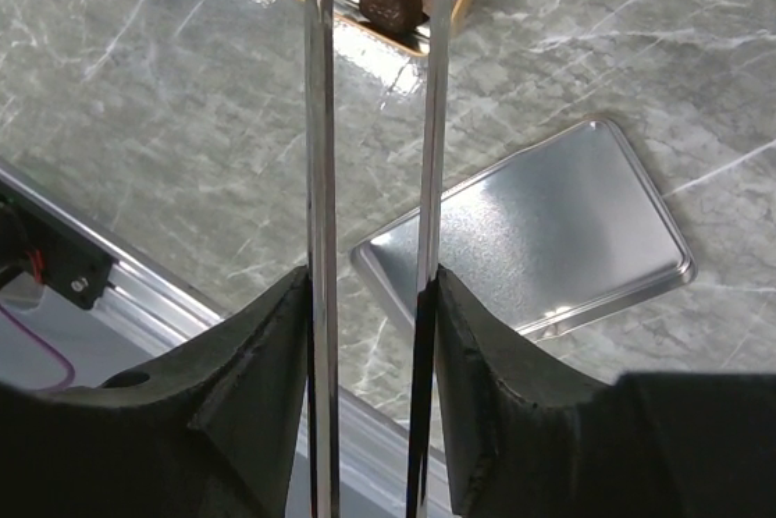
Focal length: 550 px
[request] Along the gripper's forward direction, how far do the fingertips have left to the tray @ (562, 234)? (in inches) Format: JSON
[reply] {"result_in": 5.0}
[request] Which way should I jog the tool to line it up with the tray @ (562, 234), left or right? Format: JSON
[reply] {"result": "right"}
